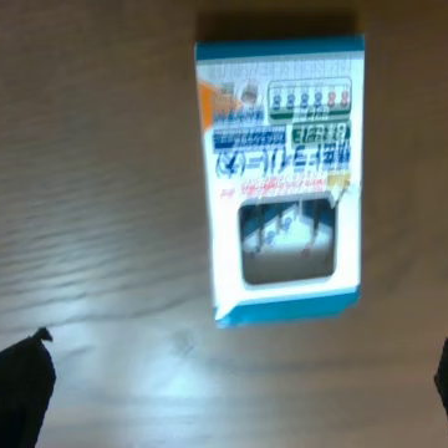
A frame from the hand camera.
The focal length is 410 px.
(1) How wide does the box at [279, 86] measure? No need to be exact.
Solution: My estimate is 7cm.
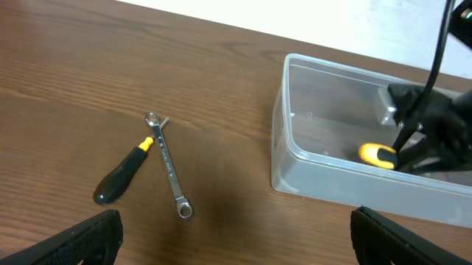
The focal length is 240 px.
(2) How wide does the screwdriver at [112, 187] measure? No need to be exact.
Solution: My estimate is 2cm.
